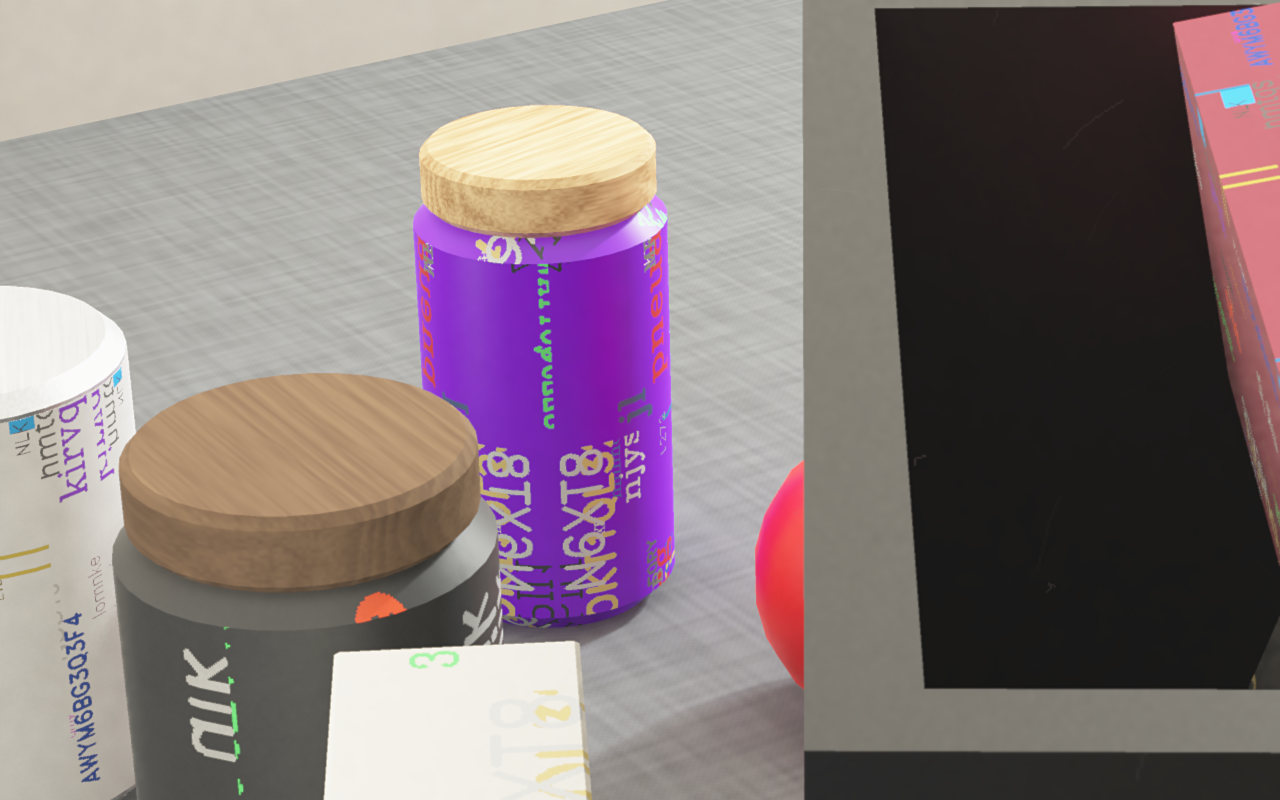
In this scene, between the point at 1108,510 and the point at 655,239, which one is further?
the point at 655,239

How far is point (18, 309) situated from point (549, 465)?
13.9cm

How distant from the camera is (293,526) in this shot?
1.763ft

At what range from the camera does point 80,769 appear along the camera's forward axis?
70.1cm

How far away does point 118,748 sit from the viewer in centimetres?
70.8

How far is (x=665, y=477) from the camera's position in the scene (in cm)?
78.9

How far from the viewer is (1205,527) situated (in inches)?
22.40

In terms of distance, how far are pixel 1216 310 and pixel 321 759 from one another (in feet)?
0.59

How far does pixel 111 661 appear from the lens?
699mm

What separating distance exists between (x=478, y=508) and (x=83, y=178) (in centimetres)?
57.2

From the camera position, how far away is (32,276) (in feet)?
3.35

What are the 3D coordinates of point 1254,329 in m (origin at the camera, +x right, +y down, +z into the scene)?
(0.087, -0.010, 0.435)

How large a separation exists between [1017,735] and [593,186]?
444 millimetres

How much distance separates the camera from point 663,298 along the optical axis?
2.527 feet

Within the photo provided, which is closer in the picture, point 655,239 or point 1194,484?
point 1194,484

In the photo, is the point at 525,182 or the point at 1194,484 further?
the point at 525,182

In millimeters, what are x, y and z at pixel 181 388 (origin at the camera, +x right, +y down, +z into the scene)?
(-139, -3, 934)

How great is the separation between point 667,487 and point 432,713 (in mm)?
350

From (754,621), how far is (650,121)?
1.283ft

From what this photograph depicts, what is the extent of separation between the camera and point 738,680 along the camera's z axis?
763mm

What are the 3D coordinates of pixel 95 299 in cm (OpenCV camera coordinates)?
(-17.7, -3.3, 100.0)
